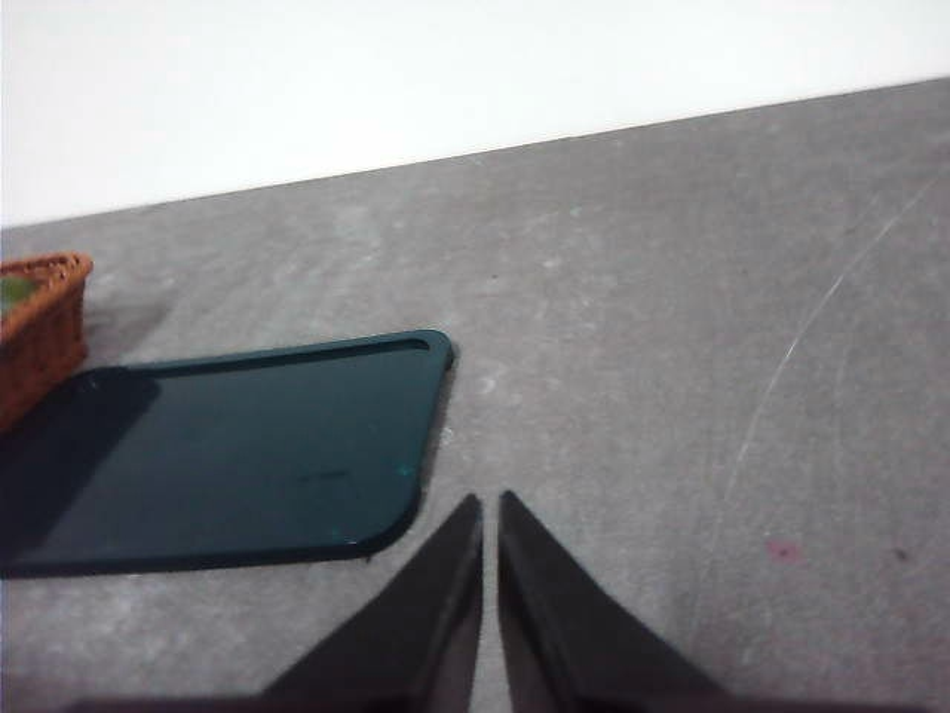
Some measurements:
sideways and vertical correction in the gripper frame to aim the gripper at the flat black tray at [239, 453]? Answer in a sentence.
In the gripper's frame, pointing the fingers straight at the flat black tray at [239, 453] calls for a shift of 128 mm to the left and 101 mm down.

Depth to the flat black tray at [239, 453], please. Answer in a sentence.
The flat black tray at [239, 453] sits about 346 mm away.

